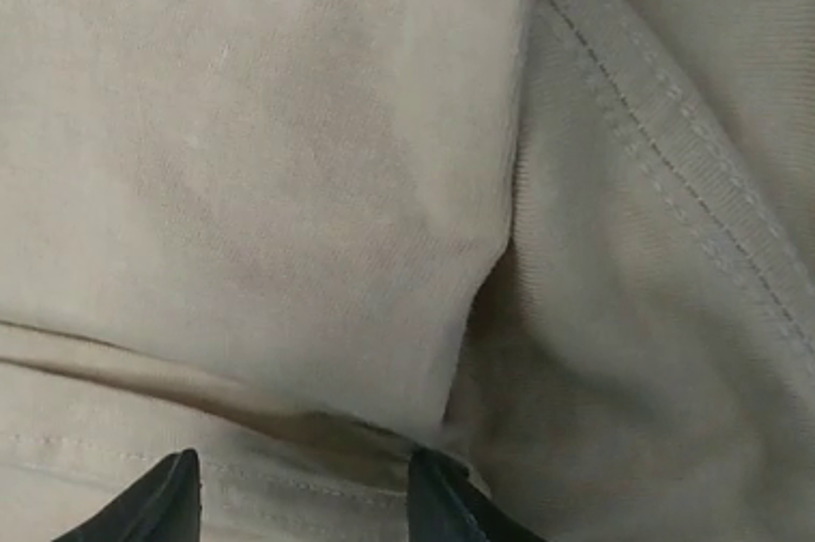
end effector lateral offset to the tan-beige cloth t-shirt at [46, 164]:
Left 0.043 meters.
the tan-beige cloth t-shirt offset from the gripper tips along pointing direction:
0.037 meters.
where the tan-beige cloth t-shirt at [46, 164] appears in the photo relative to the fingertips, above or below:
Above.
